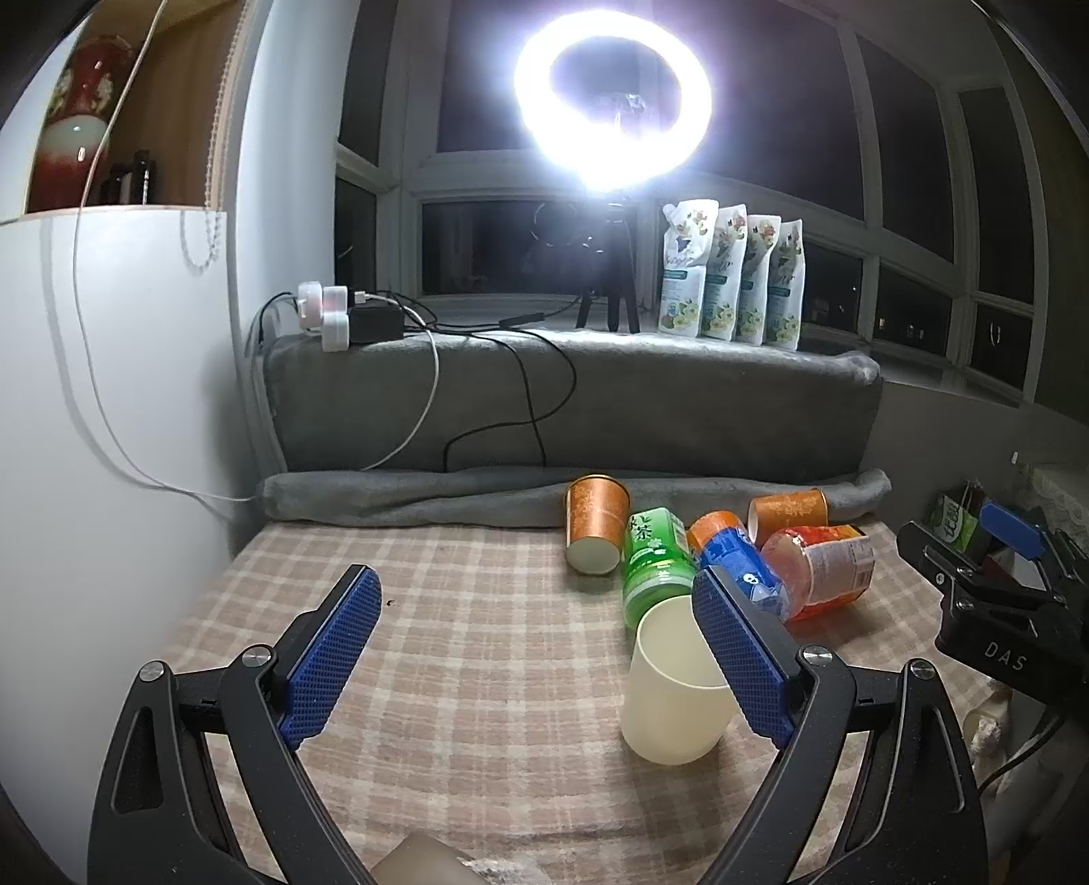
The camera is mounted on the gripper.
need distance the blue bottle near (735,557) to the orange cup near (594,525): Around 0.133 metres.
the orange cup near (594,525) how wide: Around 0.059 metres.
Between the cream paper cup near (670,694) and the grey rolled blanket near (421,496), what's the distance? Around 0.352 metres.
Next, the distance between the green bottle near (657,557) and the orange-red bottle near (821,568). Around 0.144 metres.
